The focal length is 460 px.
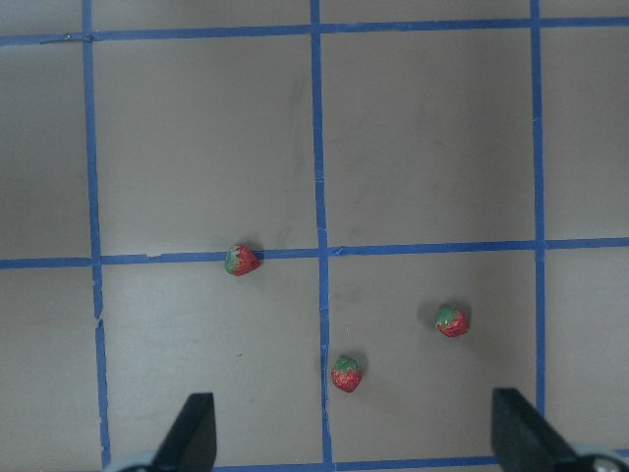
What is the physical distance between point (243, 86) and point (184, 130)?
0.078 metres

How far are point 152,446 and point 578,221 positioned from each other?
0.527 metres

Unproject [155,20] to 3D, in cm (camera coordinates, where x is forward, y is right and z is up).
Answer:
(47.7, -16.8, 22.8)

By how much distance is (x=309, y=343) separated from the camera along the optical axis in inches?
19.62

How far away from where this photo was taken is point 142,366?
0.496m

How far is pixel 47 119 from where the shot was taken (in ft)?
1.574

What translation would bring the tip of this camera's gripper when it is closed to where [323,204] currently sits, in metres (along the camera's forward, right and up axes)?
(0.330, -0.004, 0.094)

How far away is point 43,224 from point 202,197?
0.172m

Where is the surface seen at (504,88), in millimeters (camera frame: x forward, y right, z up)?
(487, 202, 159)

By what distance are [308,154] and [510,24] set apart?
0.256 metres

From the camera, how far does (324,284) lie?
495 mm

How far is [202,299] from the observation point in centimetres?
49.3

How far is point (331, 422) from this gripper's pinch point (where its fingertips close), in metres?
0.373

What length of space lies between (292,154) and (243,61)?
110 mm

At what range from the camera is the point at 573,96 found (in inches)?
19.22

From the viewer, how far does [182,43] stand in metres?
0.479

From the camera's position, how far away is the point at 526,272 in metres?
0.498

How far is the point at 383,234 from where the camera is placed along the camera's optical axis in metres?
0.493

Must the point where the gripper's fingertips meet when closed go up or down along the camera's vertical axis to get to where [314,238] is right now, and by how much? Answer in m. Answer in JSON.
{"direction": "up", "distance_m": 0.057}

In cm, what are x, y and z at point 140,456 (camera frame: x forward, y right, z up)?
(50.1, -19.4, -24.2)

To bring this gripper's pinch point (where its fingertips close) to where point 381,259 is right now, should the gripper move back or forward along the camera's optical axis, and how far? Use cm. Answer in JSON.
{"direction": "forward", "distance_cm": 33.4}

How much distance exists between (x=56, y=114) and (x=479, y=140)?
0.450 m
